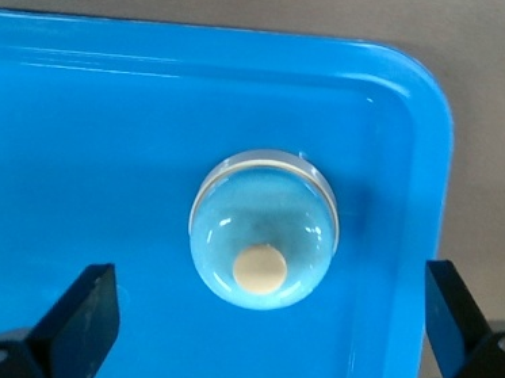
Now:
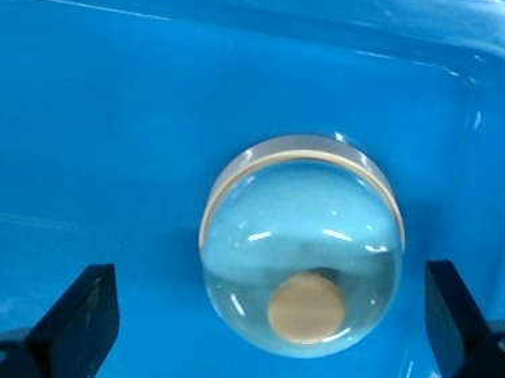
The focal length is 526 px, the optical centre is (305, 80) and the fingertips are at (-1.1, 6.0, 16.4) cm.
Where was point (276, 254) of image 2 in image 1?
[237, 234]
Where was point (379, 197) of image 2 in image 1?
[312, 189]
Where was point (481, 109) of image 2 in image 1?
[380, 120]
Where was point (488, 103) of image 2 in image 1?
[384, 116]
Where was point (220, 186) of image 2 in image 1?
[202, 188]
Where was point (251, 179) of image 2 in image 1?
[221, 182]
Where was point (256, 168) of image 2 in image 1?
[225, 174]
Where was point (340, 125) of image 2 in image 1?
[285, 139]
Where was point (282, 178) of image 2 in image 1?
[242, 180]
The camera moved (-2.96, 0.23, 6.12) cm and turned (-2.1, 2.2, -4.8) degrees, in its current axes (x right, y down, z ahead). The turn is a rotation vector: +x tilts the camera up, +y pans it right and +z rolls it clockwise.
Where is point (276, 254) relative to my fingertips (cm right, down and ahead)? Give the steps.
Match in image 1: (237, 234)
Lens distortion: small
Without the rotation = (237, 234) rotated by (2.1, -2.2, 4.8) degrees = (205, 207)
Shift in x = 205 − 276 = -71 px
Pixels from centre = 205 − 305 = -100 px
Depth = (focal length × move right − pixels from centre × move ahead) / shift = (526 × (-2.96) − (-100) × 6.12) / (-71) = (-1556.96 − (-612)) / (-71) = -944.96 / (-71) = 13.3 cm
Right of the camera = (x − centre x) × depth / focal length = (276 − 305) × 13.3 / 526 = -0.7 cm
Down from the camera = (y − centre y) × depth / focal length = (254 − 80) × 13.3 / 526 = 4.4 cm
Offset = (right, down, depth) − fingertips = (-0.7, 4.4, 13.3) − (-1.1, 6.0, 16.4) = (0.4, -1.6, -3.1) cm
Would the fingertips close on that exact spot? no
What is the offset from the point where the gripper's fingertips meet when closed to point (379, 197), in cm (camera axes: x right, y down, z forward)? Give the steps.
Match in image 1: (312, 189)
Lens distortion: small
Without the rotation = (312, 189) rotated by (2.1, -2.2, 4.8) degrees = (284, 168)
Shift in x = 284 − 379 = -95 px
Pixels from centre = 284 − 305 = -21 px
Depth = (focal length × move right − pixels from centre × move ahead) / shift = (526 × (-2.96) − (-21) × 6.12) / (-95) = (-1556.96 − (-128.52)) / (-95) = -1428.44 / (-95) = 15.0 cm
Right of the camera = (x − centre x) × depth / focal length = (379 − 305) × 15.0 / 526 = 2.1 cm
Down from the camera = (y − centre y) × depth / focal length = (197 − 80) × 15.0 / 526 = 3.3 cm
Offset = (right, down, depth) − fingertips = (2.1, 3.3, 15.0) − (-1.1, 6.0, 16.4) = (3.2, -2.7, -1.4) cm
Would the fingertips close on that exact spot? no
